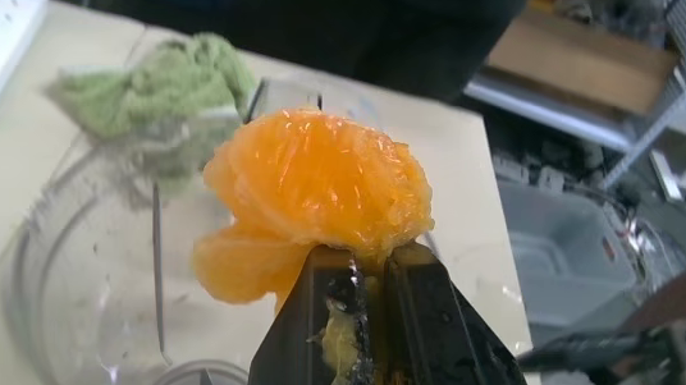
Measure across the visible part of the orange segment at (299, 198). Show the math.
Actual size: about 4.7 cm
Edge pixels: (195, 248), (409, 148)
Size in pixels = sqrt((409 - 195)^2 + (248 - 148)^2) = 236 px
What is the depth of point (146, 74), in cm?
41.8
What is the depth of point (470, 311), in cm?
7.3
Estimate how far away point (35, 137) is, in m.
0.396
